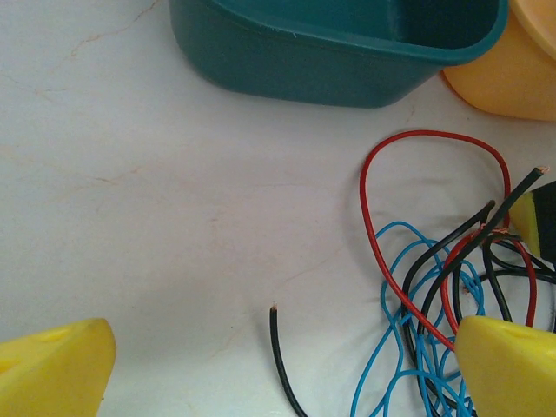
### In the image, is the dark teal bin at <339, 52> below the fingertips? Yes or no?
No

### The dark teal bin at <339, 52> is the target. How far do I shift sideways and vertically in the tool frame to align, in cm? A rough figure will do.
Right by 2 centimetres and up by 7 centimetres

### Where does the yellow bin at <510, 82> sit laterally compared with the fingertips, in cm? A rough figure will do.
Right by 13 centimetres

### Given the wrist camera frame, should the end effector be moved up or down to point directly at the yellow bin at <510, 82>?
Up

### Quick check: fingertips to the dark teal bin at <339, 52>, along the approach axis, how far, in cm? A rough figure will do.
8 centimetres

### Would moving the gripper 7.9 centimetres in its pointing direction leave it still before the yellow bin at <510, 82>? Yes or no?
Yes

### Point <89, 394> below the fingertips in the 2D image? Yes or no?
Yes

